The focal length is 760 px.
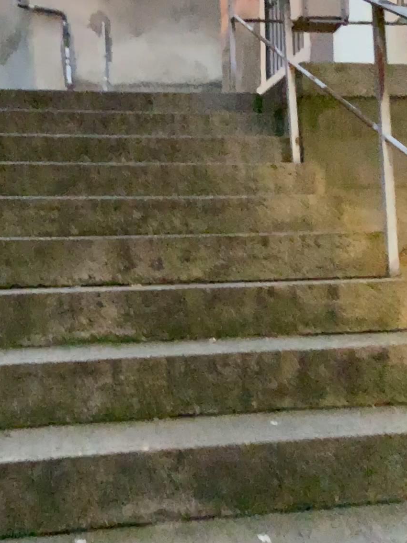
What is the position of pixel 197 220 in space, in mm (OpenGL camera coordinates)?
(-25, 193, -2899)

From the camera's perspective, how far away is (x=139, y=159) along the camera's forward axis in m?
3.38

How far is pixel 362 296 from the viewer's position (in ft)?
8.19

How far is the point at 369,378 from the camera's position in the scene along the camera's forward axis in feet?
6.78

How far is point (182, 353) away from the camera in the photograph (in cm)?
199

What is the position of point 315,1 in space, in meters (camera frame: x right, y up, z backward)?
(0.69, 1.66, -4.76)

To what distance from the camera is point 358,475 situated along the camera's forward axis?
1.71 meters

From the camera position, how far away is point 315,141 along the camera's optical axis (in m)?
3.73

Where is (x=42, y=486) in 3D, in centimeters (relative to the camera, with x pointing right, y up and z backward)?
(-33, -45, -156)

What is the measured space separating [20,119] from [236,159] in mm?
1147

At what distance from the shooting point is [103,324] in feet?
7.21

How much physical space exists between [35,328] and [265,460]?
0.84 m

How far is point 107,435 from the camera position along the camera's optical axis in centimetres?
173

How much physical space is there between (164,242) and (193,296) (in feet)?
1.33

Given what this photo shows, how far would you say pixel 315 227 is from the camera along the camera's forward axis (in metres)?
2.89
